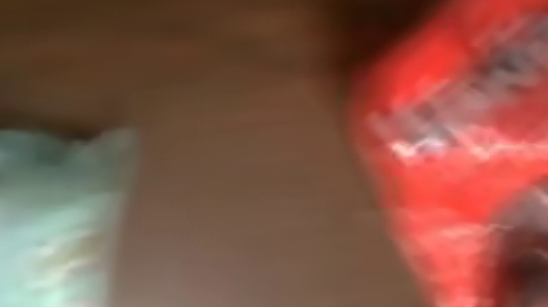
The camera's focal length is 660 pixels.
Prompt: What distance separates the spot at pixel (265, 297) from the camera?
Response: 0.223 metres

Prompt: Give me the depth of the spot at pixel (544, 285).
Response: 0.226 metres

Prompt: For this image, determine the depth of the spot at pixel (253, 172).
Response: 0.219 metres

